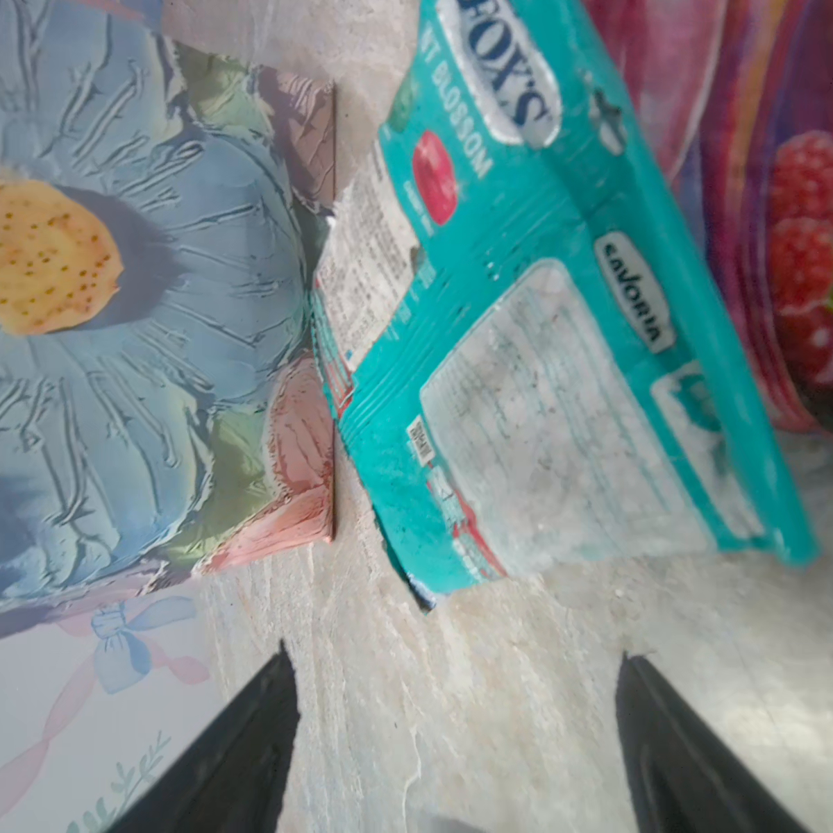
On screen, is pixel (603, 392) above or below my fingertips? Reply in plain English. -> Pixel (603, 392) appears above the fingertips in the picture.
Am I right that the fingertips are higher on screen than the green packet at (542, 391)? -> No.
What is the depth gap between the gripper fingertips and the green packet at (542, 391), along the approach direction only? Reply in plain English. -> Estimated 2.9 cm.
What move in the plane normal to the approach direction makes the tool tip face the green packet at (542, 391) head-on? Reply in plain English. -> The move is 1.9 cm right and 4.7 cm up.
